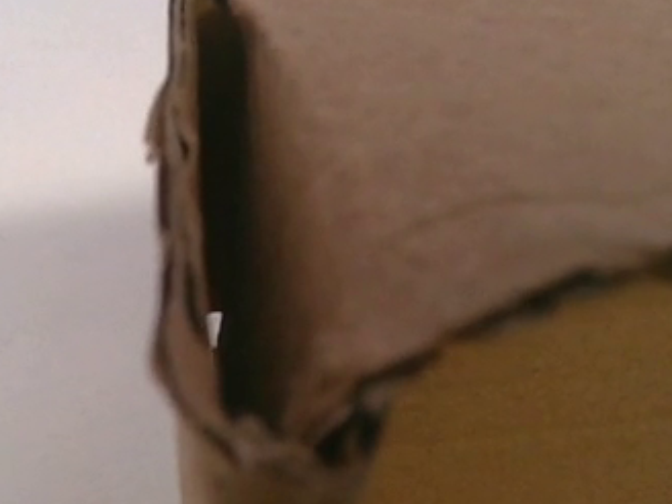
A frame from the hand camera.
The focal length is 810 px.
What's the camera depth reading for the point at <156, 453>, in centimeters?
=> 13.7 centimeters.
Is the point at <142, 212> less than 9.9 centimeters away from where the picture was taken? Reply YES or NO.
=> NO.
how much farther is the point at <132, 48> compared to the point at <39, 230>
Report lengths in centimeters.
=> 4.6 centimeters.
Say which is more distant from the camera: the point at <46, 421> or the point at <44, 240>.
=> The point at <44, 240>.
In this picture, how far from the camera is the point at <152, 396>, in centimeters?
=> 14.4 centimeters.
